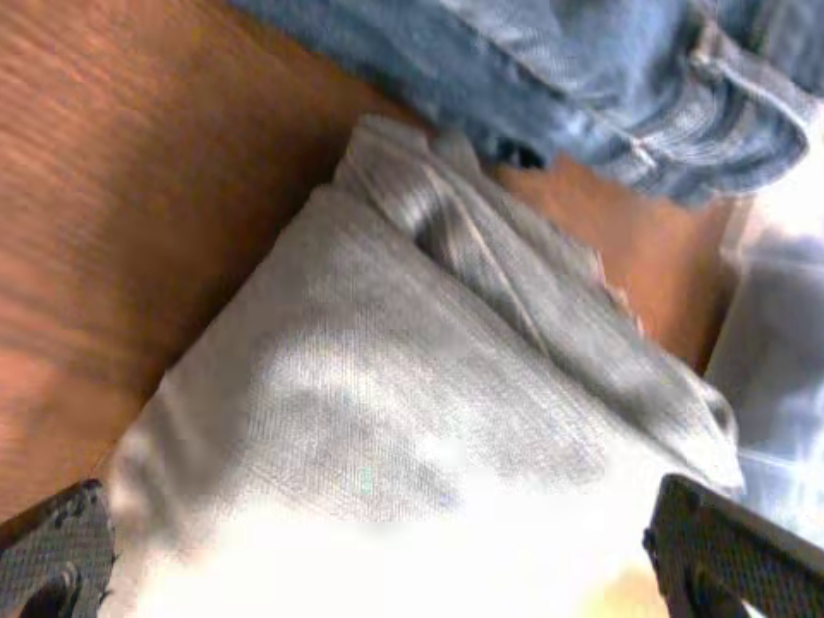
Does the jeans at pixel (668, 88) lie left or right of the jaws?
right
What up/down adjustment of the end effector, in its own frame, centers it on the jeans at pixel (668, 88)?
5.9 centimeters up
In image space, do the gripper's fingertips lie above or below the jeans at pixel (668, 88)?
below
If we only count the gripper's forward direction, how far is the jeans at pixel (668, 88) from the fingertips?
10.8 centimeters
